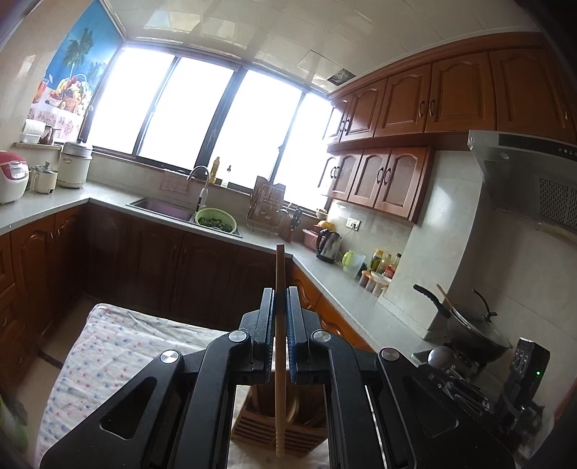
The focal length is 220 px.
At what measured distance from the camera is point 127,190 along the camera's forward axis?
1543 millimetres

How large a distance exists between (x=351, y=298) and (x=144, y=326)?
0.903m

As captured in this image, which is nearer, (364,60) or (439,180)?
(439,180)

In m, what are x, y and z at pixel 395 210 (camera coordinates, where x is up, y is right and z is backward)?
(0.144, 0.633, -1.078)

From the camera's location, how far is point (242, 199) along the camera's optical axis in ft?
6.014

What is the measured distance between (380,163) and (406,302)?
0.859m

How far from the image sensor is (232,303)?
1458 mm

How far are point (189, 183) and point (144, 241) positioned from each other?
2.235ft

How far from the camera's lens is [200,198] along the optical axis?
160.7 centimetres

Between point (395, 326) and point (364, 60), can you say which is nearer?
point (395, 326)

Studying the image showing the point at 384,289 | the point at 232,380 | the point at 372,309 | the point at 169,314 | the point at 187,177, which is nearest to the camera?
the point at 232,380

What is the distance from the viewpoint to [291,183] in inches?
83.75

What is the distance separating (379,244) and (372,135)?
0.748m

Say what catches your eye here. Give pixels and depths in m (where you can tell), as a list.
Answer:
- wooden chopstick [280, 274]: 0.133 m
- slatted wooden utensil holder [263, 430]
- wok [469, 325]

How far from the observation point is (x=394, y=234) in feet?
4.474

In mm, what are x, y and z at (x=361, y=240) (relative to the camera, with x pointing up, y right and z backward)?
(-25, 665, -1683)

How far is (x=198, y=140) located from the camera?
1801 mm

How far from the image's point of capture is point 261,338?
8.0 cm
